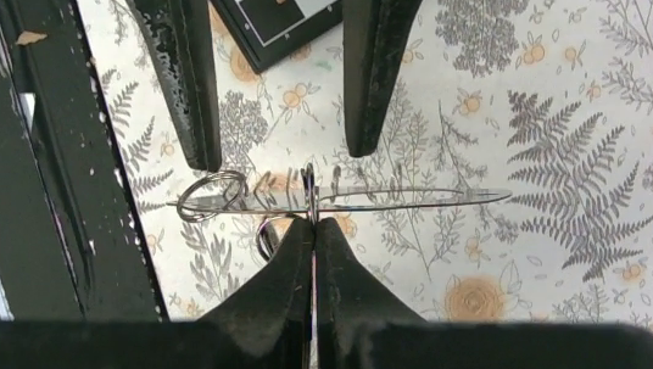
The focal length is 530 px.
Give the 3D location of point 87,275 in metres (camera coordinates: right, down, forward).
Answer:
(-0.190, 0.072, 0.416)

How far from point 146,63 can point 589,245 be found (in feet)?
1.19

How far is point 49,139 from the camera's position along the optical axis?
40.3cm

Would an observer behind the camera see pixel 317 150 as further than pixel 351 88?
Yes

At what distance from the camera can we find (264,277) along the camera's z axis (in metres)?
0.10

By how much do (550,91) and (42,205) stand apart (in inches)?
15.70

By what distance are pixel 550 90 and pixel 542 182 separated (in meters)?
0.07

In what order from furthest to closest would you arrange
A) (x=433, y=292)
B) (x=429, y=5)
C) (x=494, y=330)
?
(x=433, y=292) > (x=429, y=5) > (x=494, y=330)

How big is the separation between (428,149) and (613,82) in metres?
0.14

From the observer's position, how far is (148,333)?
3.4 centimetres

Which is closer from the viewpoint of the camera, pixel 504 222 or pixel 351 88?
pixel 351 88

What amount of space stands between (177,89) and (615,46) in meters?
0.37

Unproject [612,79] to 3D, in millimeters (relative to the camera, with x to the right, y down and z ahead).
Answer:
(211, -78, 387)

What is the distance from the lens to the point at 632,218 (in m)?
0.40

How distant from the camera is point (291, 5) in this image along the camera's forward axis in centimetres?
36.6

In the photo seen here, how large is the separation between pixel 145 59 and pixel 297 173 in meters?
0.14

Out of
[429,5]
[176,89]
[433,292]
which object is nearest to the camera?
[176,89]

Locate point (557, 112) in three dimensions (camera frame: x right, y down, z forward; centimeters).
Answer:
(17.2, -5.4, 39.1)

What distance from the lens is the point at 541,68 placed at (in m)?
0.39

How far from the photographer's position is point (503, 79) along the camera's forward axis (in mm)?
389

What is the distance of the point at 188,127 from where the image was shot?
0.389ft

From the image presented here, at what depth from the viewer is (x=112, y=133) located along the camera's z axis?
1.327 feet

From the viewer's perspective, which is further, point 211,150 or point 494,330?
point 211,150
